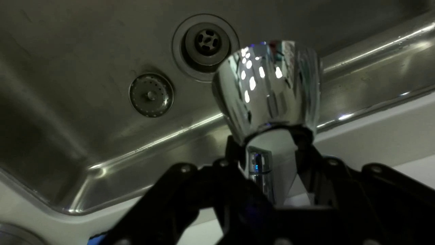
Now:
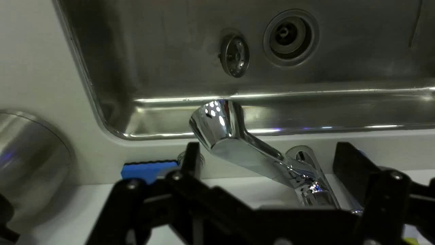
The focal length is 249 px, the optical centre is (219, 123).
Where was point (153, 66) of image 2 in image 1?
[93, 130]
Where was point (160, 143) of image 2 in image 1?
[107, 212]
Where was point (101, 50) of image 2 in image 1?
[27, 141]
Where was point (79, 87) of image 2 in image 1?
[7, 188]
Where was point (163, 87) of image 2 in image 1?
[114, 145]
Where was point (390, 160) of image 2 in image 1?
[394, 149]
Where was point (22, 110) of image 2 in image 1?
out of view
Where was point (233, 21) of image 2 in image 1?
[136, 58]
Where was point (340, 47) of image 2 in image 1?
[269, 31]
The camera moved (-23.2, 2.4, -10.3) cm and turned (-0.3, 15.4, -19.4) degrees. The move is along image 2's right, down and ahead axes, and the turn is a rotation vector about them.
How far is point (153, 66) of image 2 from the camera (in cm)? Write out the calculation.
Match in image 1: (93, 130)
Lens distortion: small
With the camera's turn undone = (93, 130) rotated by (0.3, -15.4, 19.4) degrees = (1, 66)
Disparity in x = 1 − 153 = -152 px
Pixels from centre = 1 − 219 = -218 px
Depth = (focal length × move right − pixels from centre × move ahead) ÷ disparity = (249 × (-23.2) − (-218) × (-10.3)) ÷ (-152) = (-5776.8 − 2245.4) ÷ (-152) = -8022.2 ÷ (-152) = 52.8 cm
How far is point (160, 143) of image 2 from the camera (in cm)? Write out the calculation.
Match in image 1: (107, 212)
Lens distortion: small
With the camera's turn undone = (107, 212) rotated by (0.3, -15.4, 19.4) degrees = (-16, 165)
Disparity in x = -16 − 160 = -176 px
Pixels from centre = -16 − 219 = -235 px
Depth = (focal length × move right − pixels from centre × move ahead) ÷ disparity = (249 × (-23.2) − (-235) × (-10.3)) ÷ (-176) = (-5776.8 − 2420.5) ÷ (-176) = -8197.3 ÷ (-176) = 46.6 cm
